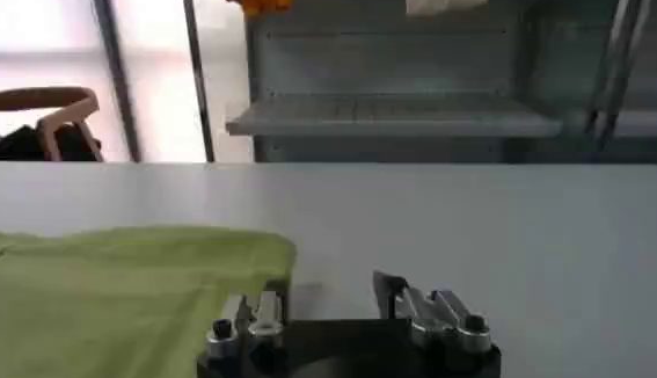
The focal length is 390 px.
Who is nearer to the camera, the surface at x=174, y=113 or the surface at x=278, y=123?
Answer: the surface at x=278, y=123
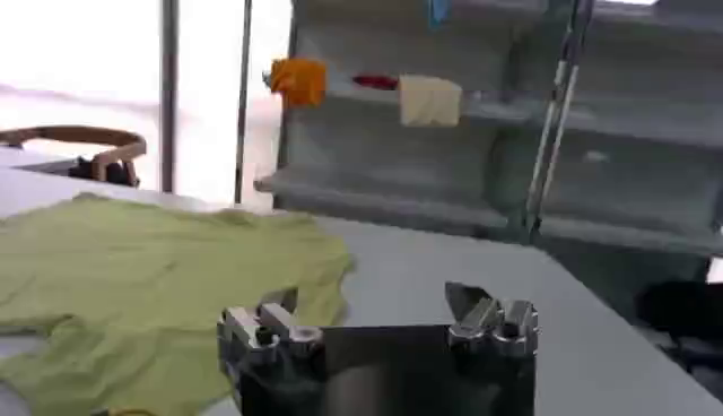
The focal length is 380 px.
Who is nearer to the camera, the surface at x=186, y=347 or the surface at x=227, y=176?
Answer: the surface at x=186, y=347
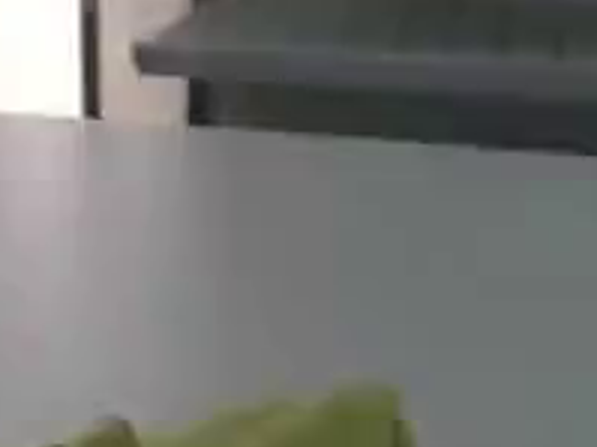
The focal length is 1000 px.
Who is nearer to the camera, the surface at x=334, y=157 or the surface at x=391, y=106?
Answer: the surface at x=334, y=157
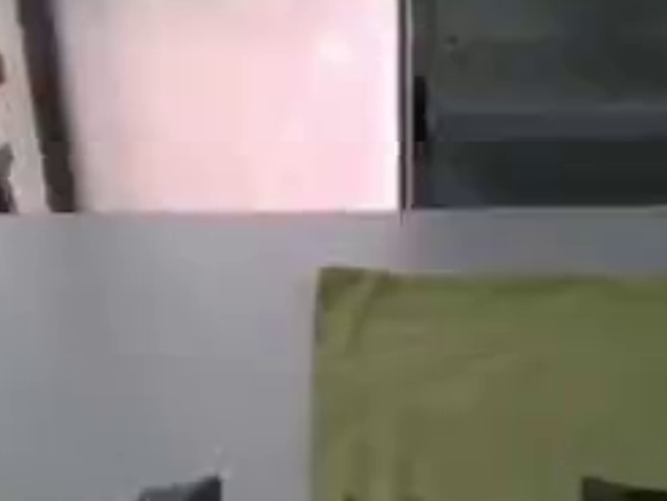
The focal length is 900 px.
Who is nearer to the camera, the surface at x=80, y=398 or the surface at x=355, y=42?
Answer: the surface at x=80, y=398
